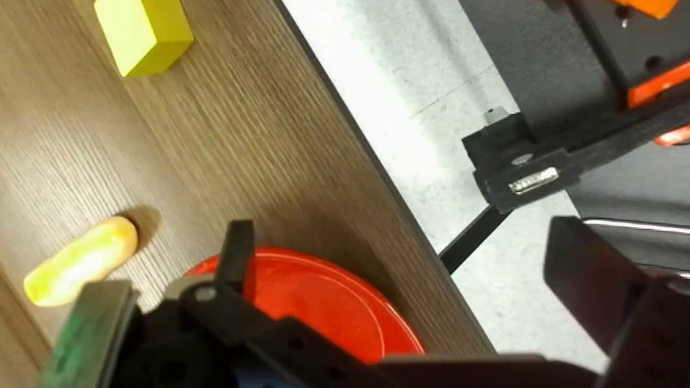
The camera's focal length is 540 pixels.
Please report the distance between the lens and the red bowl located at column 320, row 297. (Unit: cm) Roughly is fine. About 31 centimeters from the camera.
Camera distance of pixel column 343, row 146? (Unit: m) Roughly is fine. Close to 0.30 meters.
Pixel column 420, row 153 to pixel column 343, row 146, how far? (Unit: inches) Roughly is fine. Estimated: 30 inches.
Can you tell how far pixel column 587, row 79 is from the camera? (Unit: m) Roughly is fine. I'd estimate 0.26 meters.
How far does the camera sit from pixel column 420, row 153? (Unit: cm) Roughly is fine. It's about 104 centimeters away.
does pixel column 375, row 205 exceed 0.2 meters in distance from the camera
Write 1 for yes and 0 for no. 1
